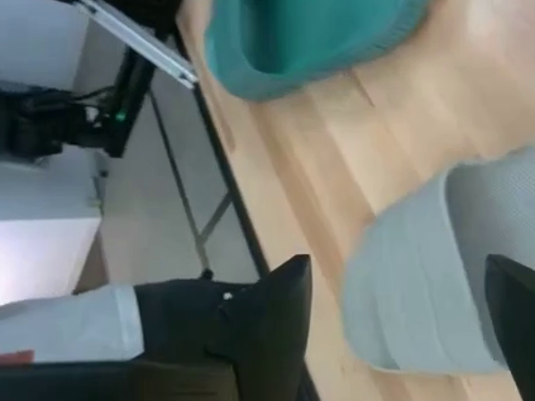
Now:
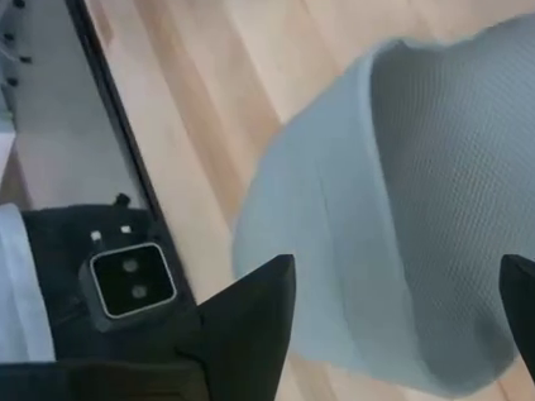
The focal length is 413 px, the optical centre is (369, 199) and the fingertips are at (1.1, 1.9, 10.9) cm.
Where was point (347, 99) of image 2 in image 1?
[430, 199]
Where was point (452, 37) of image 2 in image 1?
[491, 154]
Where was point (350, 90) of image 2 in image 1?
[433, 193]
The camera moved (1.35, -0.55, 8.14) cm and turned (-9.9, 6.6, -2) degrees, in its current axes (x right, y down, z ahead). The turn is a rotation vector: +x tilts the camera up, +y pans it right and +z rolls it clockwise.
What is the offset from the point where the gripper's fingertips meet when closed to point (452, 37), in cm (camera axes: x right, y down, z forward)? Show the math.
In image 1: (491, 154)
Lens distortion: small
Without the rotation = (491, 154) rotated by (9.9, -6.6, 2) degrees = (447, 85)
Shift in y = 85 - 37 = 48 px
Pixels from centre = 85 - 199 = -114 px
Depth = (focal length * move down - pixels from centre * move ahead) / shift = (413 * (-0.55) - (-114) * 8.14) / 48 = (-227.15 - (-927.96)) / 48 = 700.81 / 48 = 14.6 cm
Right of the camera = (x - centre x) * depth / focal length = (452 - 369) * 14.6 / 413 = 2.9 cm
Down from the camera = (y - centre y) * depth / focal length = (37 - 199) * 14.6 / 413 = -5.7 cm
From the fingertips = (right, down, depth) - fingertips = (2.9, -5.7, 14.6) - (1.1, 1.9, 10.9) = (1.8, -7.6, 3.7) cm
If I closed now, would that point be between the fingertips? no
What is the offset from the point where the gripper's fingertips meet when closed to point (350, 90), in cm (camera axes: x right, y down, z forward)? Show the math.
In image 1: (433, 193)
Lens distortion: small
Without the rotation = (433, 193) rotated by (9.9, -6.6, 2) degrees = (387, 123)
Shift in x = 387 - 350 = 37 px
Pixels from centre = 387 - 369 = 18 px
Depth = (focal length * move right - pixels from centre * move ahead) / shift = (413 * 1.35 - 18 * 8.14) / 37 = (557.55 - 146.52) / 37 = 411.03 / 37 = 11.1 cm
Right of the camera = (x - centre x) * depth / focal length = (350 - 369) * 11.1 / 413 = -0.5 cm
Down from the camera = (y - centre y) * depth / focal length = (90 - 199) * 11.1 / 413 = -2.9 cm
From the fingertips = (right, down, depth) - fingertips = (-0.5, -2.9, 11.1) - (1.1, 1.9, 10.9) = (-1.6, -4.8, 0.2) cm
If I closed now, would that point be between the fingertips? no
